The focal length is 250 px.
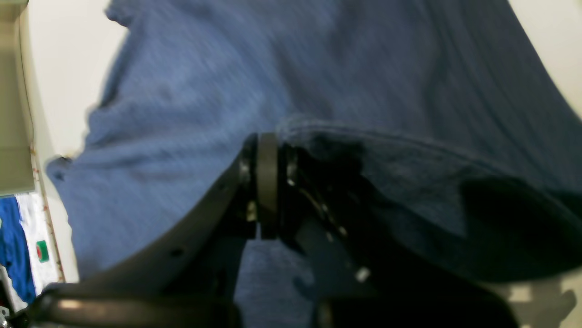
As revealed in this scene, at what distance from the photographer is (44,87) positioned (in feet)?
1.49

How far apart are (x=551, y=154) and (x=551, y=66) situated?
0.04 metres

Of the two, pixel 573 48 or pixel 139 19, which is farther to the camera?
pixel 139 19

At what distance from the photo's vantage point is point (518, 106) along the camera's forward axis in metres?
0.11

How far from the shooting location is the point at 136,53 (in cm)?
27.9

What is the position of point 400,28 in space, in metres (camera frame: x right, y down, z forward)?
(0.058, -0.072, 0.131)

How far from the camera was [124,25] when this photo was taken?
29.6cm

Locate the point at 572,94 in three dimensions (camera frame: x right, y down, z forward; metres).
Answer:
(0.120, -0.030, 0.104)

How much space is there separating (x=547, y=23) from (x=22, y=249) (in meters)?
0.94

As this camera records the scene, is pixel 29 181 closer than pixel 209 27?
No

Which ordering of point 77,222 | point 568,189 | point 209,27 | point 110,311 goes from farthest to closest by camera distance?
point 77,222 > point 209,27 > point 568,189 > point 110,311

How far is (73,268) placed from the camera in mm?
433

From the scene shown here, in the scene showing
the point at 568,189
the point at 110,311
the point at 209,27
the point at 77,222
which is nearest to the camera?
the point at 110,311

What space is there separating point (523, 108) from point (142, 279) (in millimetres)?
150

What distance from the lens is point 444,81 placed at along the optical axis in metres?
0.12

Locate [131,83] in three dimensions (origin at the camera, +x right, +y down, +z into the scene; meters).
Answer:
(-0.184, -0.093, 0.287)

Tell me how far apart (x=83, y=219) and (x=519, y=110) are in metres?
0.51

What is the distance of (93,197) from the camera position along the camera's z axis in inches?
13.83

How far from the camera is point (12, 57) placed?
498mm

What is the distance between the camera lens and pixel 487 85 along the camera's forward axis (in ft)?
0.37

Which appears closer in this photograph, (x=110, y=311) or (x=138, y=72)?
(x=110, y=311)

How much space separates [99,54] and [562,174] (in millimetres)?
465

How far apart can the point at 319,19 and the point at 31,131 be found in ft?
2.17
